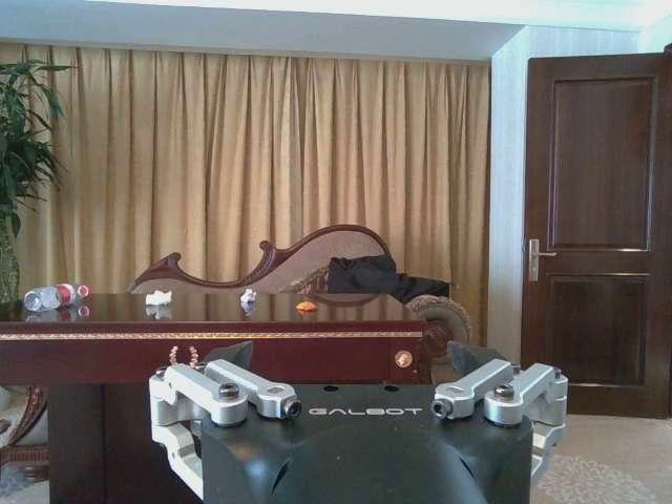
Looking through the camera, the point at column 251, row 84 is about 3.053 meters away.
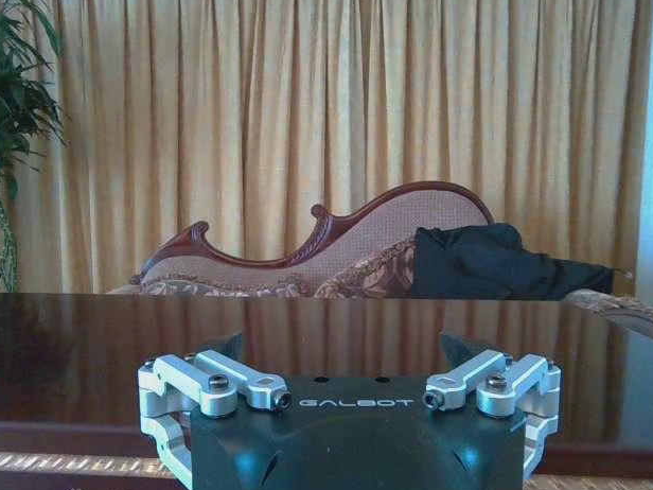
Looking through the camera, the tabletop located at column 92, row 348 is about 0.485 meters away.
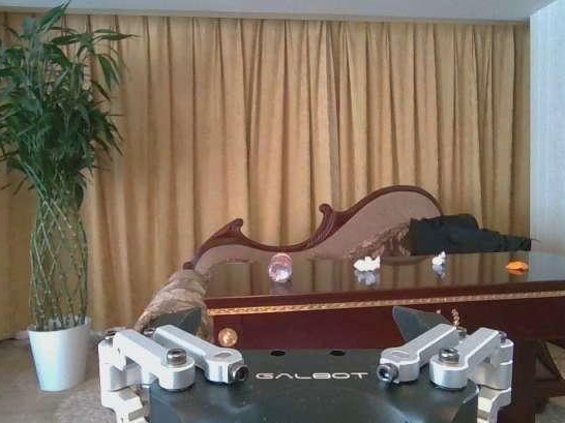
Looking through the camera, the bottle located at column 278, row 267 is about 1.078 meters away.
